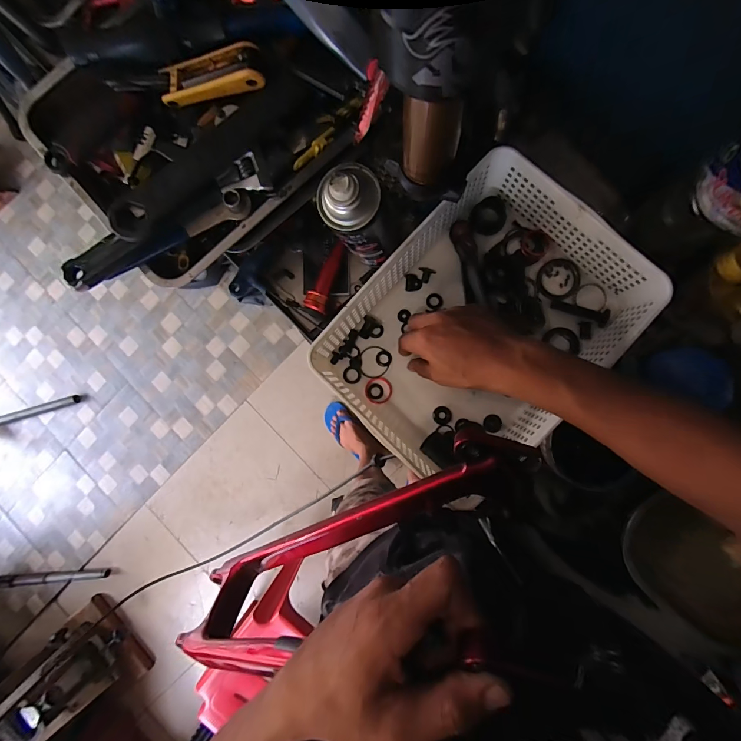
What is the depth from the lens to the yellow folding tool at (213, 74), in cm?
40.7
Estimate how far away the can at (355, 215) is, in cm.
38.8
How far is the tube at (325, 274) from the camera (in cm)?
47.7
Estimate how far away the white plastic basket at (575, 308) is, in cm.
41.7
